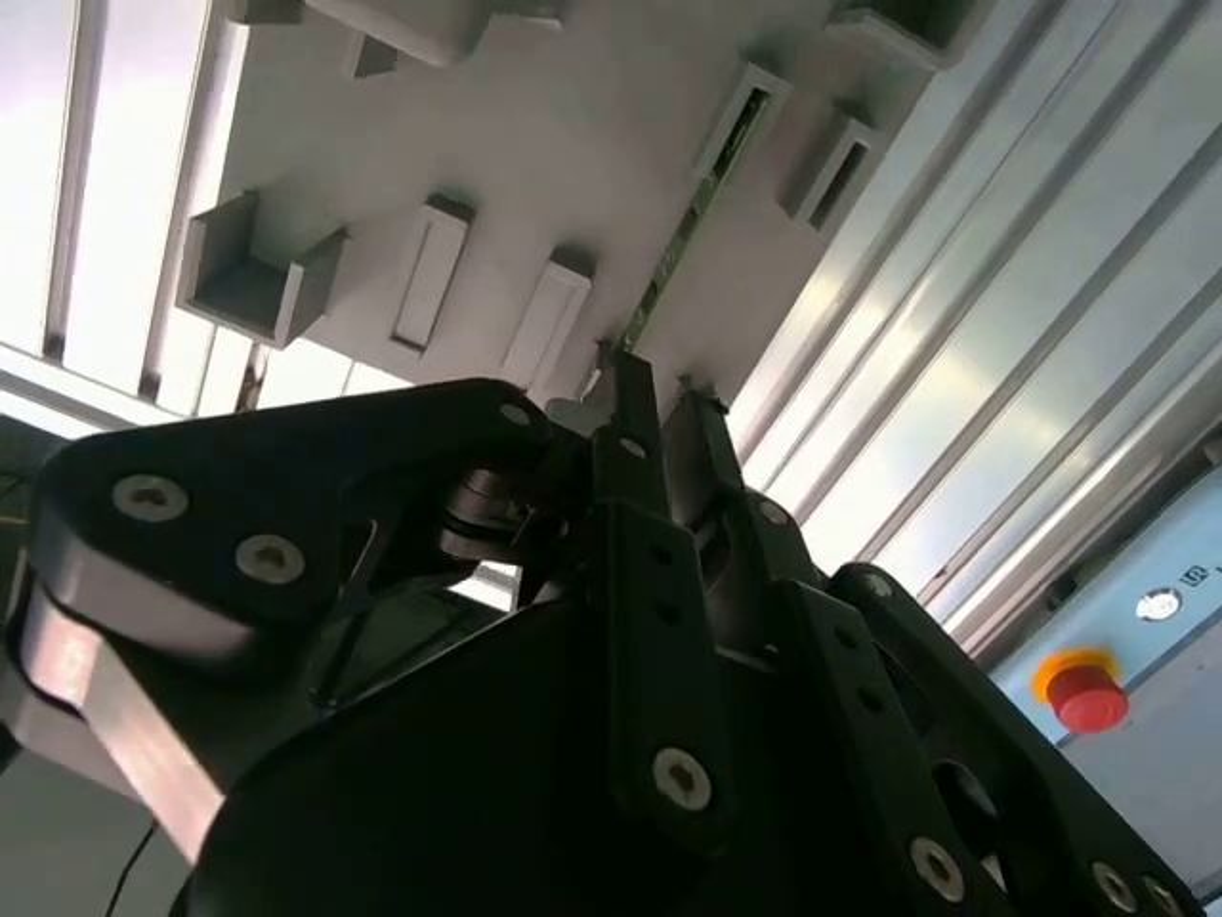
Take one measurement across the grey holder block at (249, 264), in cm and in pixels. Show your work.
Physical size ≈ 4.9 cm
Edges: (187, 237), (327, 298)
Size in pixels = √((327 - 187)² + (298 - 237)²) = 153 px
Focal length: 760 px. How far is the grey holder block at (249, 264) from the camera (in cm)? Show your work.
Distance from the camera = focal length × physical size / size in pixels = 760 × 4.9 / 153 = 24.3 cm
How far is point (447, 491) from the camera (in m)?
0.109
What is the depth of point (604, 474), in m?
0.115
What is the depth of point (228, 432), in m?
0.085
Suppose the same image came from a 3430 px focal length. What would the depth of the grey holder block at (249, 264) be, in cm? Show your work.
Distance from the camera = focal length × physical size / size in pixels = 3430 × 4.9 / 153 = 109.8 cm
